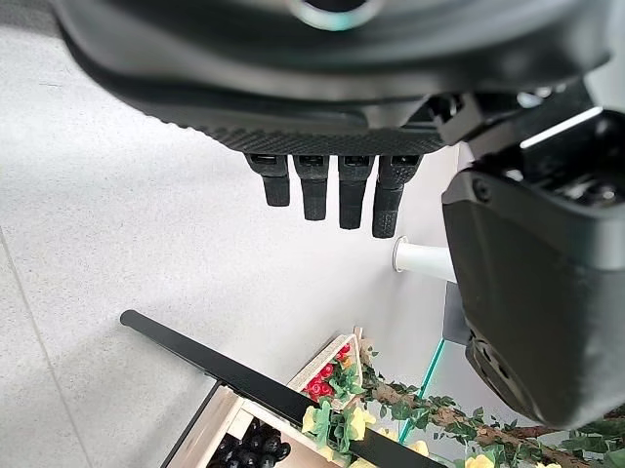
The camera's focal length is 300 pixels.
The estimated depth of the spot at pixel <493, 219> from the camera is 7 cm.
Measured from the camera, the closer of the spot at pixel <313, 346> and the spot at pixel <527, 309> is the spot at pixel <527, 309>.
From where the picture was taken, the spot at pixel <570, 309> is about 6 cm away.
The distance of the spot at pixel <264, 93> from the spot at pixel <570, 309> is about 7 cm.
The range from the camera to the spot at pixel <156, 168> is 61 cm.
